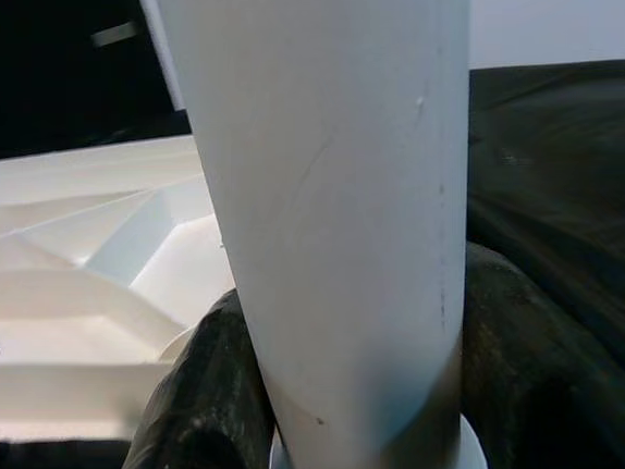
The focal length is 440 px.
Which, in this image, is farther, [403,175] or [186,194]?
[186,194]

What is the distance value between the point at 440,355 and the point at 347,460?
22 mm

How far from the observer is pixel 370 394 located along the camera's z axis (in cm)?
6.0

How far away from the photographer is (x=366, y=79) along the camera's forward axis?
1.92 inches

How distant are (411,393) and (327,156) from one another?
0.115 feet

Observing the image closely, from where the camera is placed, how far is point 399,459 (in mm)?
67

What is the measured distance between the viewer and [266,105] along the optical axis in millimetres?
50

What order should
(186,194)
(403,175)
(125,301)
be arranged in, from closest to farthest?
(403,175)
(125,301)
(186,194)

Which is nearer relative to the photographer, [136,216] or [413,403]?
[413,403]

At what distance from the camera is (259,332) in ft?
0.205

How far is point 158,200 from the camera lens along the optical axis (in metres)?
0.329

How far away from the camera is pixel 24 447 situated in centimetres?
11.1

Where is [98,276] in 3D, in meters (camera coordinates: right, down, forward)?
(-0.123, 0.024, 0.254)

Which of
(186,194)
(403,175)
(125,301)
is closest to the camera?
(403,175)

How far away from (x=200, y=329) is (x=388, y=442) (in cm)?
3.3

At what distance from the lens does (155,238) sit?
11.88 inches

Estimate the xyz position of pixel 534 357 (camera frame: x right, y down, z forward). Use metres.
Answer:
(0.028, 0.015, 0.056)

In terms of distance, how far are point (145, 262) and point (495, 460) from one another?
0.826 ft

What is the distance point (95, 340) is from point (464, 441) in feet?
0.617

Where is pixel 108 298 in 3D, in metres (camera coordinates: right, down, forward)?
(-0.111, 0.035, 0.240)

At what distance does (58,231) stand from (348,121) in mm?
303

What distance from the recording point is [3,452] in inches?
4.29

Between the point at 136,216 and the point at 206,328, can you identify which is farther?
the point at 136,216
